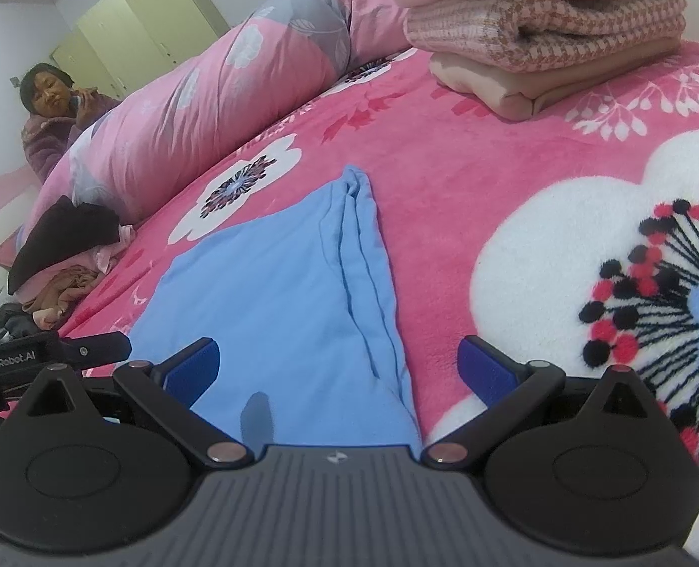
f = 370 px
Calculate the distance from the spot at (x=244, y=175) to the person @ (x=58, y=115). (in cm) 100.3
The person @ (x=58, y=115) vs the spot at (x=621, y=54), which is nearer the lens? spot at (x=621, y=54)
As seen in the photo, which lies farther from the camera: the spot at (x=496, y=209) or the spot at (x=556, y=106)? spot at (x=556, y=106)
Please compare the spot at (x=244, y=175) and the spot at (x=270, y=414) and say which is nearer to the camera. spot at (x=270, y=414)
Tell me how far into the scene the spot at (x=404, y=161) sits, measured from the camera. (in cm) 30.1
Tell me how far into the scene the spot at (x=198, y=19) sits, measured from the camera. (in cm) 167.6
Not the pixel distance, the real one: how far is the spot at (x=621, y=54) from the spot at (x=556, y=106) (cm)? 8.1
